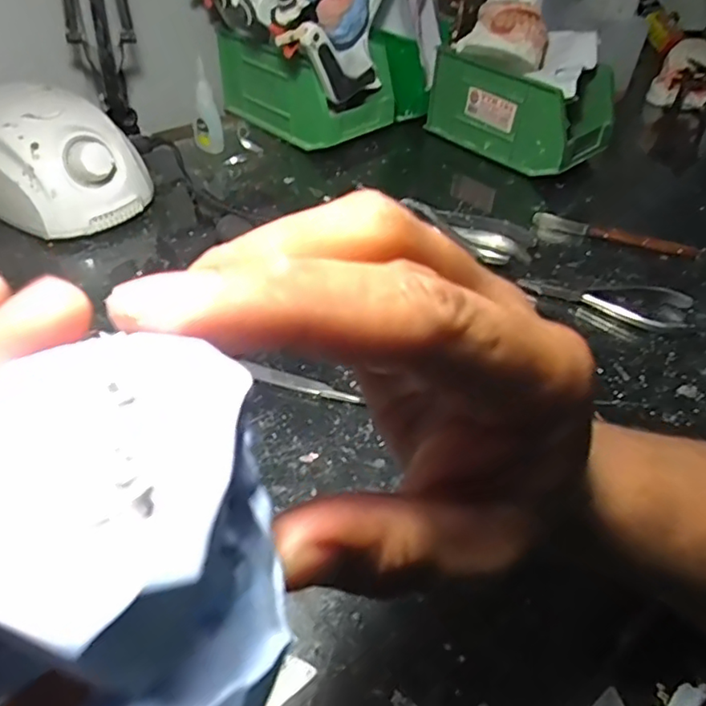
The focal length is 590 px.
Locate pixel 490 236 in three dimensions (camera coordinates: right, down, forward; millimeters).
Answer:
(118, -101, 506)

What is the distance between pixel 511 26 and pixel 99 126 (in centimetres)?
38.8

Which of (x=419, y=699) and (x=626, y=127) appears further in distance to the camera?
(x=626, y=127)

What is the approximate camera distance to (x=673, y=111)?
0.769m

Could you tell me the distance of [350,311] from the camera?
0.091 meters

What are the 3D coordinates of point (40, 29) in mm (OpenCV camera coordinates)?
(-285, -295, 535)

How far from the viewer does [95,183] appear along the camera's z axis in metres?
0.450

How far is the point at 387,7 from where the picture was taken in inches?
25.60

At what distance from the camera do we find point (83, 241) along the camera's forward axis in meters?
0.464

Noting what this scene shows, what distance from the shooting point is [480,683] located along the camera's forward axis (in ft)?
0.816

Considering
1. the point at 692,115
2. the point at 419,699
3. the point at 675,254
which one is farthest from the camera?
the point at 692,115

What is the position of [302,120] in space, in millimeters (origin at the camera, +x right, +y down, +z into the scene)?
(-50, -234, 591)

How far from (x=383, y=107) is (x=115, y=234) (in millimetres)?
307

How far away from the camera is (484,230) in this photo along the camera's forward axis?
0.507m

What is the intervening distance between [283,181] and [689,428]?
15.66 inches

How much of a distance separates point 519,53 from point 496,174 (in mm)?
114

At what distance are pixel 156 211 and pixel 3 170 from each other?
4.54 inches

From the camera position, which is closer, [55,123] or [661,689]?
[661,689]

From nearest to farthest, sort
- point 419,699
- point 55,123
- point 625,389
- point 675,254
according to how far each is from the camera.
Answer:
point 419,699, point 625,389, point 55,123, point 675,254

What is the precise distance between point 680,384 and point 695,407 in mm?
19

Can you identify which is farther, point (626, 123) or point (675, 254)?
point (626, 123)

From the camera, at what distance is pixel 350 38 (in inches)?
22.47

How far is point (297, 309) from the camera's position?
0.087 metres
